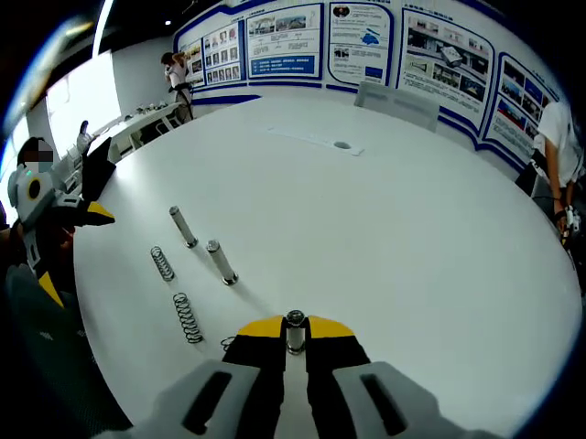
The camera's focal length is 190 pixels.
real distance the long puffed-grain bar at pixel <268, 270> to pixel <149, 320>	not in this picture
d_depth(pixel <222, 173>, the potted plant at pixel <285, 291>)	not visible
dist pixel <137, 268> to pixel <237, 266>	0.148m
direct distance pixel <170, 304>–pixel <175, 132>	0.696m
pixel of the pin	<295, 332>
